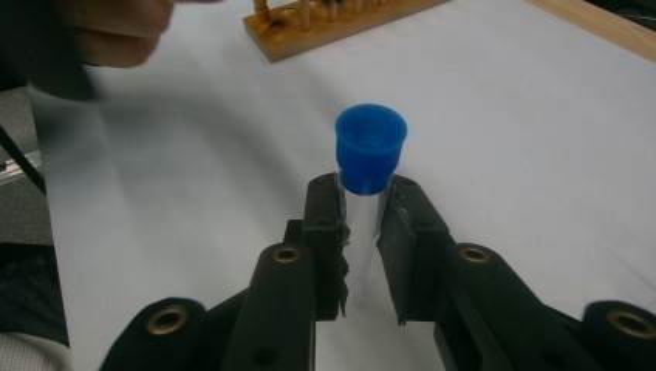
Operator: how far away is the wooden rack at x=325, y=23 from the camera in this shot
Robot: 33.8 centimetres
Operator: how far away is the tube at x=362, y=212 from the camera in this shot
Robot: 8.3 centimetres
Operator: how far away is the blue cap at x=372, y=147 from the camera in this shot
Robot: 6.6 centimetres
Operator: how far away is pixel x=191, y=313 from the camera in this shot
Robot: 5.8 centimetres
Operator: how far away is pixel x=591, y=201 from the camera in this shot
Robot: 22.6 centimetres
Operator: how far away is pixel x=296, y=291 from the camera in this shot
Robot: 6.0 centimetres
